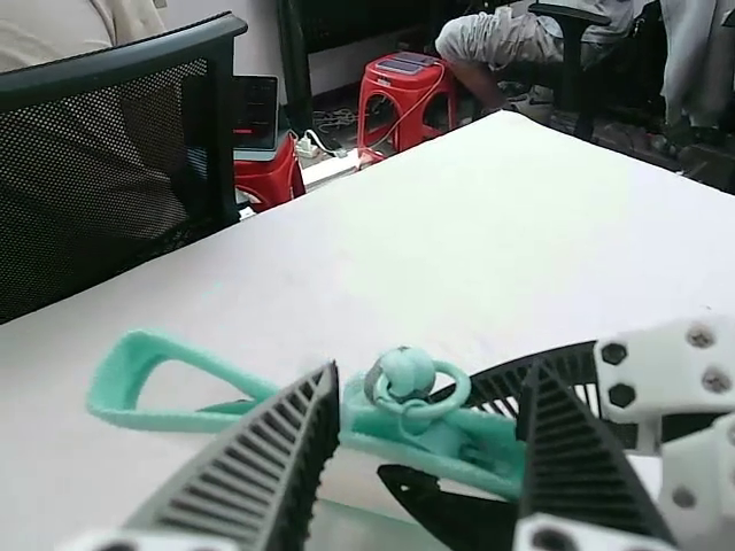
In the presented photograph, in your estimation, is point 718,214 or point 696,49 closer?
point 718,214

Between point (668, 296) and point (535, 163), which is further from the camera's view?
point (535, 163)

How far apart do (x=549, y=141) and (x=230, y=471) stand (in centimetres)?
59.5

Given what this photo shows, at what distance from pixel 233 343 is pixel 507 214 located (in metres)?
0.286

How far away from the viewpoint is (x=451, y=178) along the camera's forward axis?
1.871ft

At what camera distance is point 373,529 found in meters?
0.301

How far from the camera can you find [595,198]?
51.3 cm

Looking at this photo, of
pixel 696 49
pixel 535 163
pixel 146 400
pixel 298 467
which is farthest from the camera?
pixel 696 49

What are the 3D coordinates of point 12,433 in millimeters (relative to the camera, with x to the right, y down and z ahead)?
(-263, 114, 382)

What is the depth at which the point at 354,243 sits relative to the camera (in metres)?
0.503

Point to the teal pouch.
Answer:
(459,441)

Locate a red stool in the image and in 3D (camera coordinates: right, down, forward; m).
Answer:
[402,80], at (0.113, -0.675, 1.775)

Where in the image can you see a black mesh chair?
(105, 172)

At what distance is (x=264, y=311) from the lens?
1.464 ft

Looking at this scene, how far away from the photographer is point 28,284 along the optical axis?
56.7cm

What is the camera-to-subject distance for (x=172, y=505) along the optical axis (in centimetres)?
8.6

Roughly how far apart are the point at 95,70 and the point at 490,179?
0.395m

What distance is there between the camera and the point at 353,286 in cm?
45.6

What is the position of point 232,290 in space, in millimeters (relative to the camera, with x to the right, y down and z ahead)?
(-124, 11, 472)

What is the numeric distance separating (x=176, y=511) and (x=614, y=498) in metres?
0.070
